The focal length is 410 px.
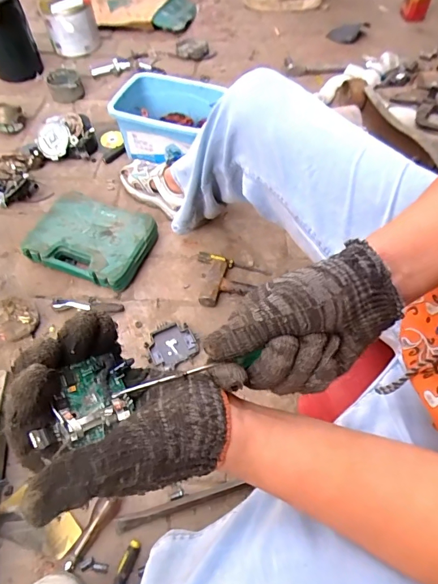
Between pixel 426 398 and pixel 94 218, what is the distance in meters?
0.78

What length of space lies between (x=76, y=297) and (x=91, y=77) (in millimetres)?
918

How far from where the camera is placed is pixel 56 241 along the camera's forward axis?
0.88 m

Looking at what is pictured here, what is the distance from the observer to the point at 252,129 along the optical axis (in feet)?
1.76

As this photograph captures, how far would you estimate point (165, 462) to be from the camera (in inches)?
8.46

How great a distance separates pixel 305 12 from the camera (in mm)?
1594

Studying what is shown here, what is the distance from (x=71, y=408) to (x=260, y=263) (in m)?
0.73

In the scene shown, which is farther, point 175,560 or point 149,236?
point 149,236

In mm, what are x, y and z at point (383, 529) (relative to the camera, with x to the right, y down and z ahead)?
(99, 143, 244)

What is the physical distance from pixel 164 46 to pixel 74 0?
31.9 centimetres

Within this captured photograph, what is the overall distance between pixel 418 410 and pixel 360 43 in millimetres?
1422

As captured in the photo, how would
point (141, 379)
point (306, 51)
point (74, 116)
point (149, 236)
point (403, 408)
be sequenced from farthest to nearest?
1. point (306, 51)
2. point (74, 116)
3. point (149, 236)
4. point (403, 408)
5. point (141, 379)

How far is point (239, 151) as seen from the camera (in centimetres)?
58.0

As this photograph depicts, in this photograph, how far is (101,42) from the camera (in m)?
1.47

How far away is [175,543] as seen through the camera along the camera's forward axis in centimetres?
30.1

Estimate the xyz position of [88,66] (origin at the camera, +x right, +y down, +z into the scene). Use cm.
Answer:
(-45.4, -78.6, 141.3)

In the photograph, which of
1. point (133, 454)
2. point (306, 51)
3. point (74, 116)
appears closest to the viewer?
point (133, 454)

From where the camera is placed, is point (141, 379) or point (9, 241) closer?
point (141, 379)

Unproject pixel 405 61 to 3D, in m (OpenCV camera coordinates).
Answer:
(0.607, -0.749, 1.320)

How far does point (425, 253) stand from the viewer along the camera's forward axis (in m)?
0.29

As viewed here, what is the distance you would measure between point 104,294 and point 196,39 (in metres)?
1.04

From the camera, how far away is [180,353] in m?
0.79

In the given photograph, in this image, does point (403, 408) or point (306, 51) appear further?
point (306, 51)
